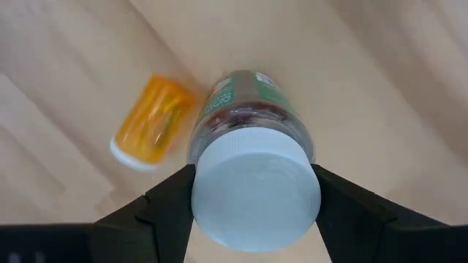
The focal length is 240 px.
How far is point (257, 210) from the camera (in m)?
0.086
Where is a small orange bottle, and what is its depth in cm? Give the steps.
Position in the image: (142, 139)
Opposite edges: (127, 165), (177, 83)
Apparent span = sqrt((177 - 127)^2 + (165 - 83)^2) = 96 px
True span ≈ 7.5 cm
Distance from the camera = focal length * true span / apparent span = 240 * 7.5 / 96 = 18.8 cm
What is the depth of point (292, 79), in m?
0.191
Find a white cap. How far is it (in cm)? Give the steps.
Position in the image: (256, 192)
Opposite edges: (193, 189), (319, 189)
Apparent span = 319 - 193 = 126 px
True span ≈ 4.6 cm
Distance from the camera = focal length * true span / apparent span = 240 * 4.6 / 126 = 8.8 cm
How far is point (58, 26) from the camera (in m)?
0.209
